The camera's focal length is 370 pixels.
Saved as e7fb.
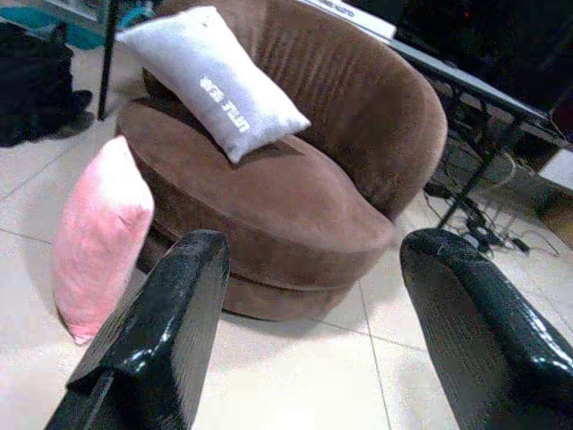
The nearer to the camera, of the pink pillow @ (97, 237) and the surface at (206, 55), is the pink pillow @ (97, 237).
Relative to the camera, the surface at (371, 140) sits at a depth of 101.6 cm.
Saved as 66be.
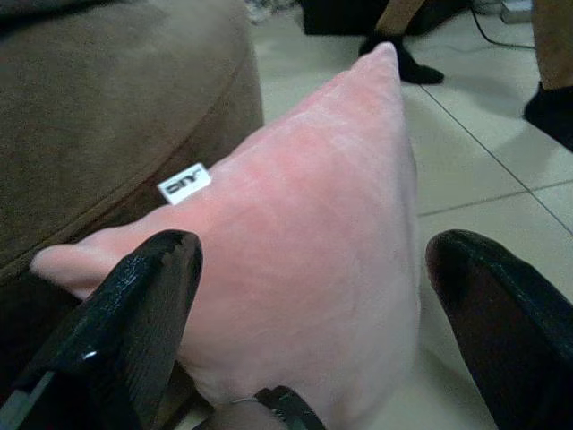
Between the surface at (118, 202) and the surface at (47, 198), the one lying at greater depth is the surface at (118, 202).
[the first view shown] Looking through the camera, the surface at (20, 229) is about 93.0 cm away.
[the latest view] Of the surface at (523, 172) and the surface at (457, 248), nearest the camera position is the surface at (457, 248).
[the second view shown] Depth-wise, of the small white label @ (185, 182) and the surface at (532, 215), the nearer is the small white label @ (185, 182).
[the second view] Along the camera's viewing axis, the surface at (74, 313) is 6.4 cm out.
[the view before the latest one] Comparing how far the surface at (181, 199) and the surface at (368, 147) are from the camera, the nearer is the surface at (181, 199).
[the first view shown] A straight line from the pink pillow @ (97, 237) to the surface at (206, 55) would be 45.1 cm long.
